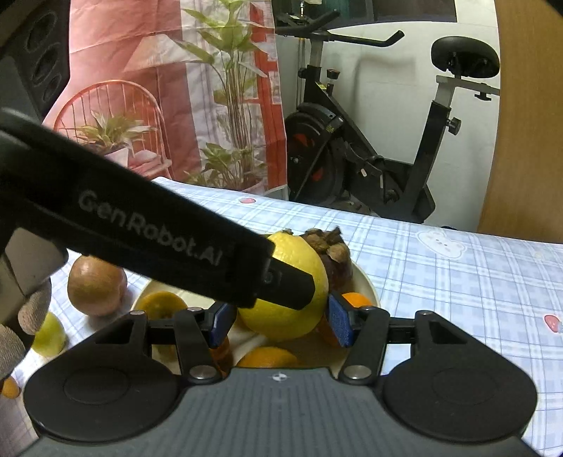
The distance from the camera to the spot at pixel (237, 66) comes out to 83.7 cm.
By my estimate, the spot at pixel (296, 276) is 10.2 cm from the camera.
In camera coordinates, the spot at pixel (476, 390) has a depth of 3.8 cm.
